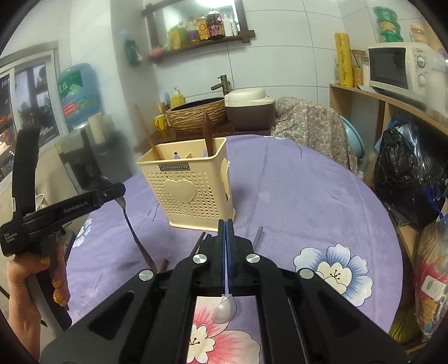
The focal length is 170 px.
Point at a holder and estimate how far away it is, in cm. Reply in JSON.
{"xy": [188, 188], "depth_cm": 26.1}
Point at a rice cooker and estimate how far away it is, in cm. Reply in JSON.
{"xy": [249, 108], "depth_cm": 68.4}
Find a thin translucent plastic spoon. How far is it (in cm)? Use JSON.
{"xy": [224, 309], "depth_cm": 18.6}
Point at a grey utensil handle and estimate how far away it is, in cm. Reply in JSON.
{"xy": [258, 235], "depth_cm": 28.6}
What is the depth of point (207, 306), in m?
0.193
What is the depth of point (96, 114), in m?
0.705
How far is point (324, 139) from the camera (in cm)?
70.7
